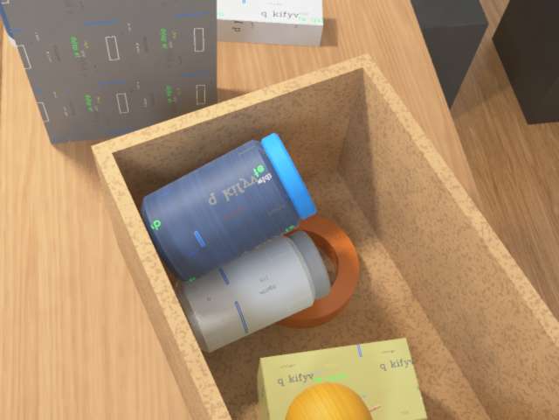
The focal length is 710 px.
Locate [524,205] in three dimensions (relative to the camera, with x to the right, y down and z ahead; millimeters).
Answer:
(652, -13, 1883)

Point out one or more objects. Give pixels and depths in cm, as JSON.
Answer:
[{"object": "jar", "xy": [226, 208], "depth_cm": 55.6}, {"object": "box", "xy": [271, 21], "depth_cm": 83.7}]

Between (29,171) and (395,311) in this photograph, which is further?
(29,171)

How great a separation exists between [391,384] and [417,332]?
11.9cm

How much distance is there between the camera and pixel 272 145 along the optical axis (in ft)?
1.870

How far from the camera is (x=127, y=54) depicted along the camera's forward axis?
0.676 m

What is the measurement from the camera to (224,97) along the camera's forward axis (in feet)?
2.695

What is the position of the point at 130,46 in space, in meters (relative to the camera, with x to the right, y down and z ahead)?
(-0.141, -0.154, 0.668)

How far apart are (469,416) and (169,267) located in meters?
0.312

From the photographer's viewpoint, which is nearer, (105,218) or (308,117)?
(308,117)

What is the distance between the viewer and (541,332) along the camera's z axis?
525mm

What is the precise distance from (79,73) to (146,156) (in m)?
0.150

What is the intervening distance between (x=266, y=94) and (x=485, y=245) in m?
0.221

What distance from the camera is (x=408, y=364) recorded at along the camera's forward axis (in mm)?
592

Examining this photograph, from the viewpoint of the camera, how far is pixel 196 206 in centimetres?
55.8

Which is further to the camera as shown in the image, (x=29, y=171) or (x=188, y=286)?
(x=29, y=171)

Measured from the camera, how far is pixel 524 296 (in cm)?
53.3

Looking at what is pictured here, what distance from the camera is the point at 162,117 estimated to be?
2.525 ft
